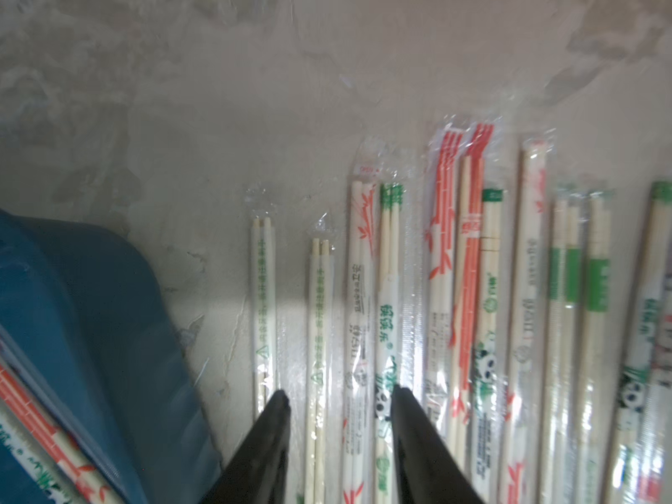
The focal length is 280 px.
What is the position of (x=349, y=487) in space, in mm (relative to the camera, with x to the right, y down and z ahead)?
(8, 123, 160)

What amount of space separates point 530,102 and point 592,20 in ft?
0.16

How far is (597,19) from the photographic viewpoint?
5.23 inches

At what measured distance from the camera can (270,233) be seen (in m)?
0.15

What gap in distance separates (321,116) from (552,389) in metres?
0.19

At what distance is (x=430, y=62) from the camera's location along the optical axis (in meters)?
0.14

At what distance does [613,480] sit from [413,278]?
16.4 cm

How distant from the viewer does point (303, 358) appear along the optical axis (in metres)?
0.15

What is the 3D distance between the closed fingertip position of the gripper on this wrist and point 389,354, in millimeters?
61

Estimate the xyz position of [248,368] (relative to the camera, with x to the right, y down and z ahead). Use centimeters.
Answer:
(-4.7, 5.9, 15.7)

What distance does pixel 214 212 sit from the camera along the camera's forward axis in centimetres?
14.8

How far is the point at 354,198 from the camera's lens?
0.474ft

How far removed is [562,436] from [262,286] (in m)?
0.18

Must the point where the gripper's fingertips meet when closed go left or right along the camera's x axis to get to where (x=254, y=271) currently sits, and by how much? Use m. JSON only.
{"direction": "left", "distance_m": 0.047}

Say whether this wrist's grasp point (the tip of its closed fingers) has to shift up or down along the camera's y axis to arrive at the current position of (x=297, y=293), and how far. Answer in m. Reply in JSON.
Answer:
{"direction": "up", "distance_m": 0.028}

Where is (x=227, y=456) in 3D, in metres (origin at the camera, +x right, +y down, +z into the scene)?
(-0.061, 0.107, 0.162)

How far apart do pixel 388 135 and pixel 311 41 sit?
0.187 feet

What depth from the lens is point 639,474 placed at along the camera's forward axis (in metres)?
0.16

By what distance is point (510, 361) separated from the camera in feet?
0.50

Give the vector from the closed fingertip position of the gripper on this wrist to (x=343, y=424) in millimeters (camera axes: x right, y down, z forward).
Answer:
(1, 41, 63)

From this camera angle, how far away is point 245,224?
0.486 feet

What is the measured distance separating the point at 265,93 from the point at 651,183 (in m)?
0.20
